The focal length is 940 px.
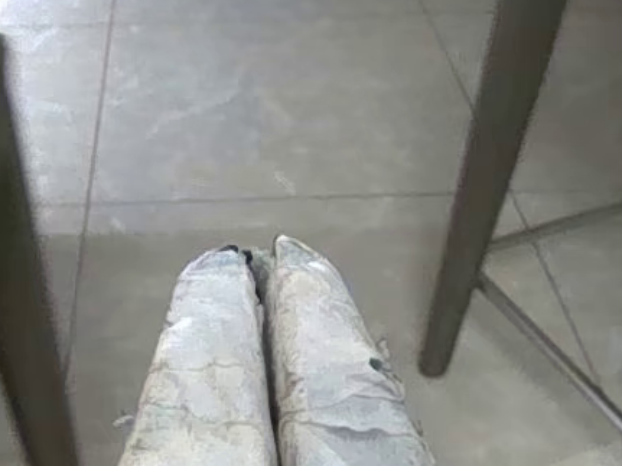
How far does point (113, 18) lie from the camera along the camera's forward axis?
5.836 ft

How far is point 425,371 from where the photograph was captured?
1.066 metres

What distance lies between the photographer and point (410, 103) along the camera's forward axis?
156.8 cm

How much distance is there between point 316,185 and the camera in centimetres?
136.6

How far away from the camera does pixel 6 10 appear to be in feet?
5.920

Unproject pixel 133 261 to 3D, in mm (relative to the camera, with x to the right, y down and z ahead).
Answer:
(-233, 37, 1205)

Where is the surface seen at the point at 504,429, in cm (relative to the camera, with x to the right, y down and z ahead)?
(19.9, 20.8, 101.3)

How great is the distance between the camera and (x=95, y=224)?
4.167 ft

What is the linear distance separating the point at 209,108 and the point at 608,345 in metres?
0.720

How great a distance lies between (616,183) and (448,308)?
1.717ft

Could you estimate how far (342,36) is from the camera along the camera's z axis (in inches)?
68.77

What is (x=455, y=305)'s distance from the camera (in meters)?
0.994

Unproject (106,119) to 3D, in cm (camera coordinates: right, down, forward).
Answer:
(-33.0, -18.1, 149.0)

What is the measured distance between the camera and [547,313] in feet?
3.840

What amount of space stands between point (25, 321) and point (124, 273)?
0.653 meters
